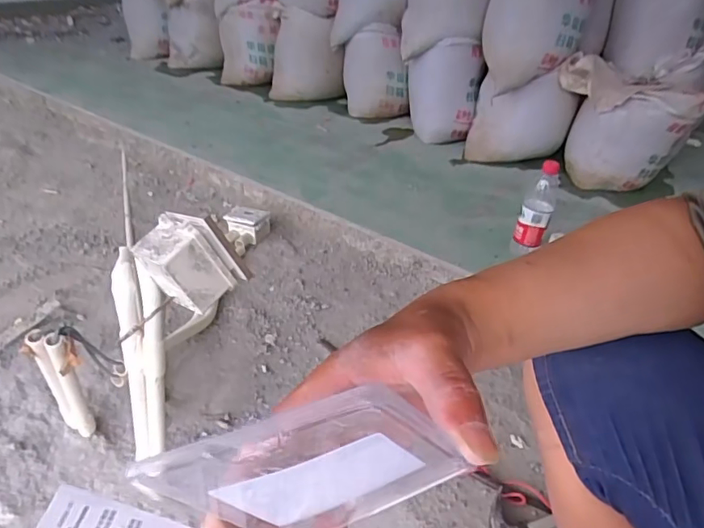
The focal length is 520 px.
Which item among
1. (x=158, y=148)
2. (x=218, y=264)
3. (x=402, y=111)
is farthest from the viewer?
(x=402, y=111)

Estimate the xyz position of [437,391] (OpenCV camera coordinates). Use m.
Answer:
(0.036, 0.054, 0.221)

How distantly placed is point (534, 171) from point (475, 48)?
1.318 ft

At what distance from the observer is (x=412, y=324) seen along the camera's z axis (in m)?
0.268

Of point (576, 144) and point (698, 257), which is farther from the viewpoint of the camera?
point (576, 144)

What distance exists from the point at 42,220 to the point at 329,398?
1229 mm

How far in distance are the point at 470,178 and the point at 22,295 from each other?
1.133 m

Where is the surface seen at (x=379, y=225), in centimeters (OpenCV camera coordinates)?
(6.6, -9.1, 124.3)

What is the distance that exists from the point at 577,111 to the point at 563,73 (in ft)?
0.454

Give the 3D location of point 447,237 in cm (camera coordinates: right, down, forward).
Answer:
(22.3, -6.1, 122.2)

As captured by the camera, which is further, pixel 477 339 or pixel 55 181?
pixel 55 181

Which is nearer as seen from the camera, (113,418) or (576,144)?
(113,418)

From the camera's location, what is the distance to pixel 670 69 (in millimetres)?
1453

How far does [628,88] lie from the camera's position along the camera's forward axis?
53.34 inches

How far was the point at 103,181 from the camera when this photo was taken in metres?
1.391

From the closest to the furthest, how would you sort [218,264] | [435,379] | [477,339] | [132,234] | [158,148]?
[435,379], [477,339], [218,264], [132,234], [158,148]

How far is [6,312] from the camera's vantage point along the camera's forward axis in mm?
972

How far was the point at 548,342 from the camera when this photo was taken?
333 mm

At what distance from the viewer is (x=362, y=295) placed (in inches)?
43.50

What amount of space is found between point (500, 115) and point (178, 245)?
119.1 cm

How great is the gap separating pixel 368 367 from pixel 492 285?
4.49 inches

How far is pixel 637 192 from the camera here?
57.94 inches

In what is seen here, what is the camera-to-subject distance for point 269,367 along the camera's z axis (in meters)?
0.917
